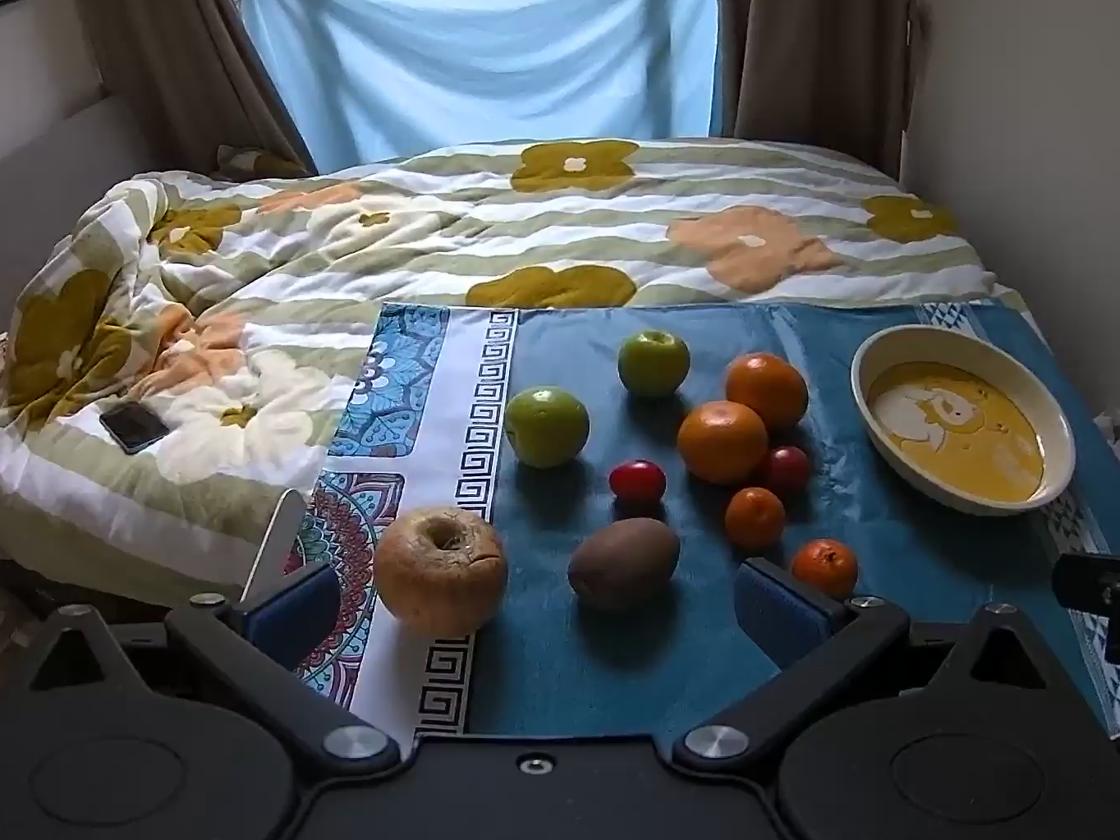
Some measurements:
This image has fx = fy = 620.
Explaining to a person looking back at the camera: is the phone on their right or left relative to the wrinkled tan apple? Answer in JSON. Answer: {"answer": "right"}
In a depth map where nearer surfaces are rendered brighter, which of the wrinkled tan apple or the phone would appear darker? Answer in JSON. Answer: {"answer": "the phone"}
Suppose the phone gets flicked horizontally so it crosses the whole picture before leaving. Does it go right or left? Answer in JSON. Answer: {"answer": "right"}
If the wrinkled tan apple tows the brown kiwi behind it, which way is the pair heading in the image, right or left? Answer in JSON. Answer: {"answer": "left"}
